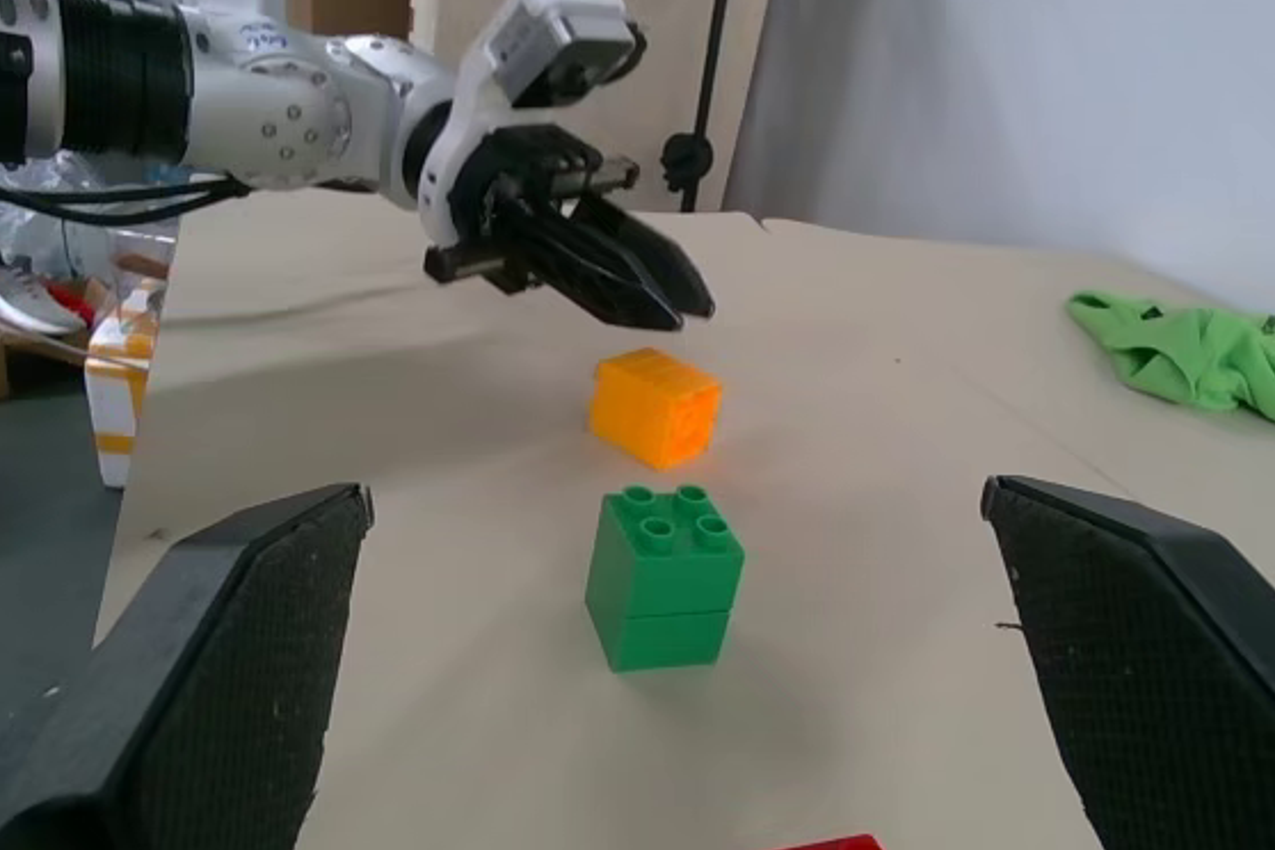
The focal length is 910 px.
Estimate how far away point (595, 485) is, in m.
0.330
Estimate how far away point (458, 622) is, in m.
0.254
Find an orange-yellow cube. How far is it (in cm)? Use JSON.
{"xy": [656, 407], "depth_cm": 33.9}
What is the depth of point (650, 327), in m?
0.339
